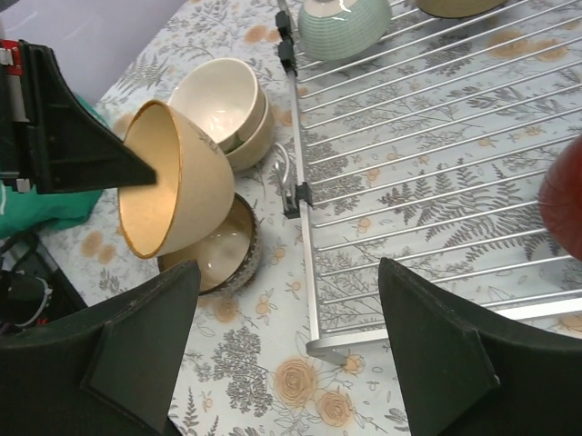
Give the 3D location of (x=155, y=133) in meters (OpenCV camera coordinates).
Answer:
(-0.109, -0.072, 0.286)

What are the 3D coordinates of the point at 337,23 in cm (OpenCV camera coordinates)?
(4.9, -21.1, 37.7)

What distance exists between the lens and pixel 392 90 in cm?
41.4

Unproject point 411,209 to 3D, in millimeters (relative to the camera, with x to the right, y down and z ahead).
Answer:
(116, -12, 346)

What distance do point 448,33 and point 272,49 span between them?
24.5 cm

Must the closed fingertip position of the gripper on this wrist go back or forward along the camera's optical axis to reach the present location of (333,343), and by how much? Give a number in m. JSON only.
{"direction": "forward", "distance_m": 0.078}

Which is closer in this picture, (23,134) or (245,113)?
(23,134)

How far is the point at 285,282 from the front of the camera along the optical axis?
1.194 feet

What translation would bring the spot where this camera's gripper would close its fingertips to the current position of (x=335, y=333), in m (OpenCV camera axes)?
(0.041, 0.083, 0.175)

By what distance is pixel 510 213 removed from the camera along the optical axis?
310 millimetres

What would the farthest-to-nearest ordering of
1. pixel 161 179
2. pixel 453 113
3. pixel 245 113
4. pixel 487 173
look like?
pixel 245 113, pixel 453 113, pixel 487 173, pixel 161 179

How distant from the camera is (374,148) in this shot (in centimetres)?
39.1

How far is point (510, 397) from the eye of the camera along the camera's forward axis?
60 mm

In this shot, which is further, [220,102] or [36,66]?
[220,102]

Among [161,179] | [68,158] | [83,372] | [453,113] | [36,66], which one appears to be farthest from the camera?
[453,113]

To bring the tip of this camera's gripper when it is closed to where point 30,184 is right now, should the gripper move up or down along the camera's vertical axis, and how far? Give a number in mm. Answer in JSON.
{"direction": "up", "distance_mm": 44}

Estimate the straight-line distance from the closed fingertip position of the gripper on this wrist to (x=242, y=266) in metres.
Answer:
0.180

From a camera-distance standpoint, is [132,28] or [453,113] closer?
[453,113]

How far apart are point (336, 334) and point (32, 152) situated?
276mm

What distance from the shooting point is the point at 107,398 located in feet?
0.253

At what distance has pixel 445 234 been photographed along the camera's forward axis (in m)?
0.324

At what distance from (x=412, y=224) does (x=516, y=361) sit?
0.293 meters

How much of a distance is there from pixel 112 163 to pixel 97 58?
0.525 metres

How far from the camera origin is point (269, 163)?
440 mm

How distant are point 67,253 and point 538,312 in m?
0.561

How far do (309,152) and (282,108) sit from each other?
3.51 inches

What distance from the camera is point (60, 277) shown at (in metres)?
0.495
